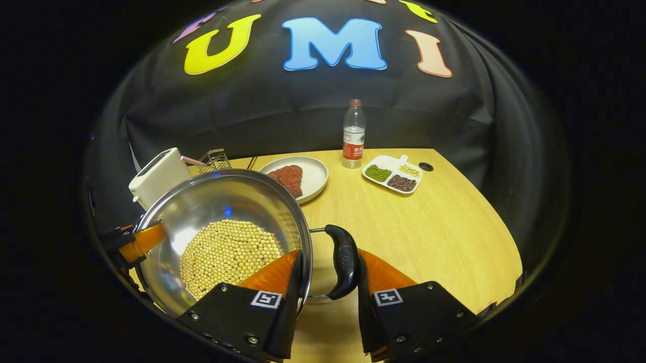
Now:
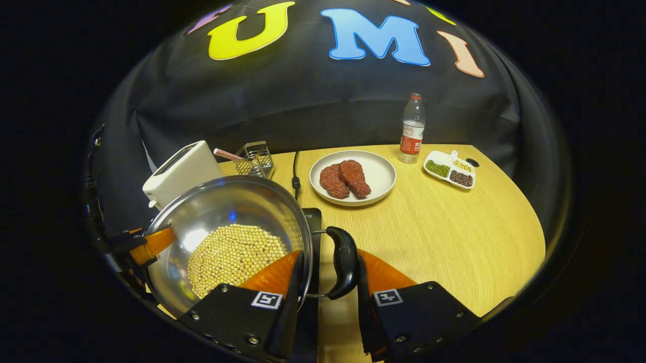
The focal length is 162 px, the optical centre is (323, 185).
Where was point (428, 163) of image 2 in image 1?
[369, 168]
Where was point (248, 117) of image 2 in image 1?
[214, 126]
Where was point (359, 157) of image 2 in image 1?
[301, 162]
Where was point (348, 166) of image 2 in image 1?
[288, 170]
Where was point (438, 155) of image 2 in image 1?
[385, 159]
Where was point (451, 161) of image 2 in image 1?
[397, 165]
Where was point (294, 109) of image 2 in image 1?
[251, 118]
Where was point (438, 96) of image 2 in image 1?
[393, 100]
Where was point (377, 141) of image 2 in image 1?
[326, 147]
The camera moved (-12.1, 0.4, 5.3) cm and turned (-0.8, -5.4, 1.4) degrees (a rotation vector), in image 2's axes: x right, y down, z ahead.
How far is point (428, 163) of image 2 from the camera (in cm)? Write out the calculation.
Same point in image 1: (369, 168)
Lens distortion: too large to triangulate
Estimated depth ≈ 38.7 cm
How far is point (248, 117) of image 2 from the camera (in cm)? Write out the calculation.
Same point in image 1: (214, 126)
Lens distortion: too large to triangulate
Estimated depth ≈ 44.7 cm
